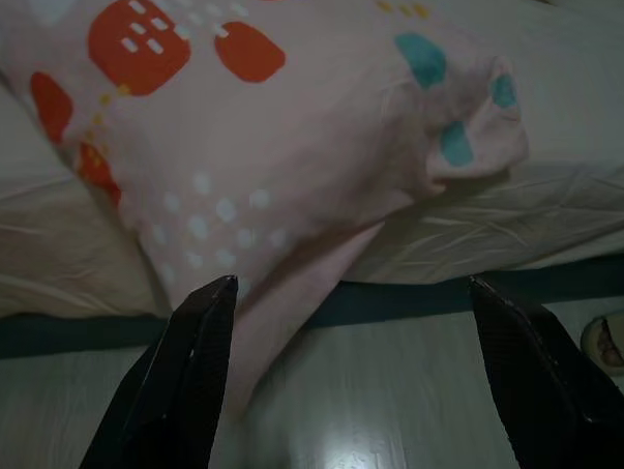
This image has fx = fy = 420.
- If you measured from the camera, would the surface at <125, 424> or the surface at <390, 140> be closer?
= surface at <125, 424>
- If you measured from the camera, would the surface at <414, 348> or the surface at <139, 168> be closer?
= surface at <139, 168>
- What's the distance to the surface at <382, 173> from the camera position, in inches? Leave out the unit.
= 13.7
